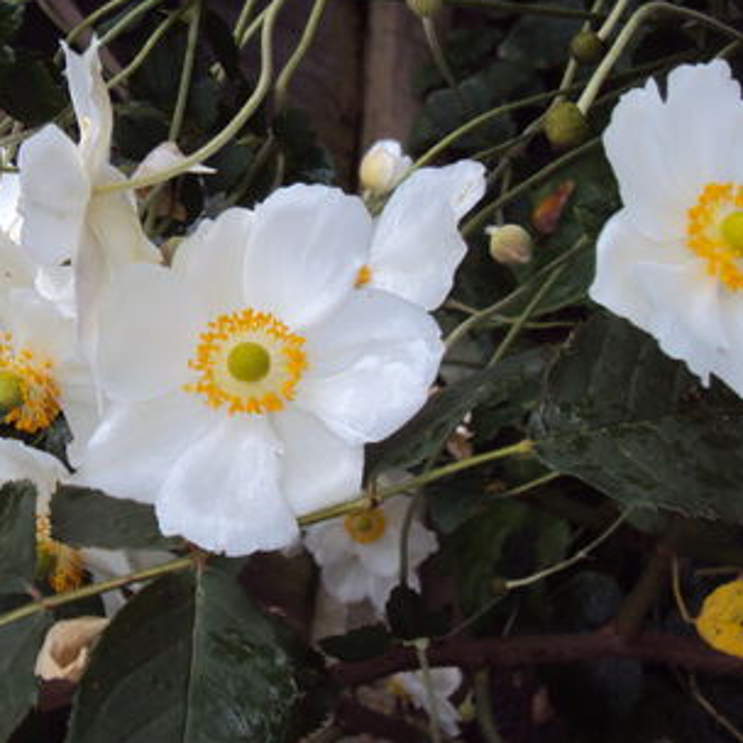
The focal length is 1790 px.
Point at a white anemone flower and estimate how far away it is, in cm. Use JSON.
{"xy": [255, 372], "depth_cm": 34.7}
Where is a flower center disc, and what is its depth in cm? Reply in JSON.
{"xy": [248, 362], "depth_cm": 34.6}
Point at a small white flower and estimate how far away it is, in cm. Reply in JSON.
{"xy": [741, 238], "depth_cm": 33.7}
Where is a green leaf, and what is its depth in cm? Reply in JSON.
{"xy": [692, 433], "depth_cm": 34.8}
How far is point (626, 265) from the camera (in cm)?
32.8
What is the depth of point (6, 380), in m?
0.37
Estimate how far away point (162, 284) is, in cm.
33.4
